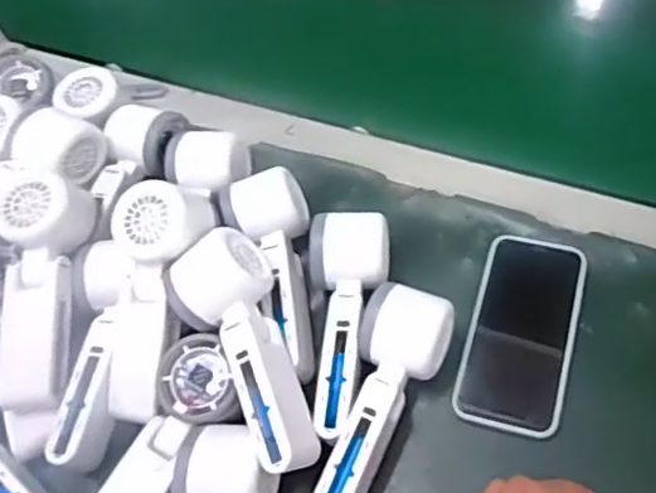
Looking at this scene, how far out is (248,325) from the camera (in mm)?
479

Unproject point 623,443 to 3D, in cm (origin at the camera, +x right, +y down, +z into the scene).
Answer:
(19.6, 12.9, 45.9)

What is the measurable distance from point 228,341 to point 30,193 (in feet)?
0.615

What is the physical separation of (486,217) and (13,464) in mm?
375

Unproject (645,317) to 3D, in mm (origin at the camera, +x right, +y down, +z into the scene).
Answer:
(227, 51, 486)

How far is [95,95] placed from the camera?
64.9 cm

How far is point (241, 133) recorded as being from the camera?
2.136ft

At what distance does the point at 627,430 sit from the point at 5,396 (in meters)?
0.422

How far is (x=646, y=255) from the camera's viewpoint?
51.6 cm

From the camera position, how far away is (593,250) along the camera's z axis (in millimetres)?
523

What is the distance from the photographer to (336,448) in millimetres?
470

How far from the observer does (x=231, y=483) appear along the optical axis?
46.2cm

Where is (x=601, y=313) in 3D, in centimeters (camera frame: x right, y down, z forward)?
(19.8, 4.8, 49.7)

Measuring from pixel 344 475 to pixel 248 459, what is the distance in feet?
0.195

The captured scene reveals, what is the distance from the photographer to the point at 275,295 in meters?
0.526

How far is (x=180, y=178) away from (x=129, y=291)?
108mm

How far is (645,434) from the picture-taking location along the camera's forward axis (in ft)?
1.504

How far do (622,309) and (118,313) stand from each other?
1.192 ft
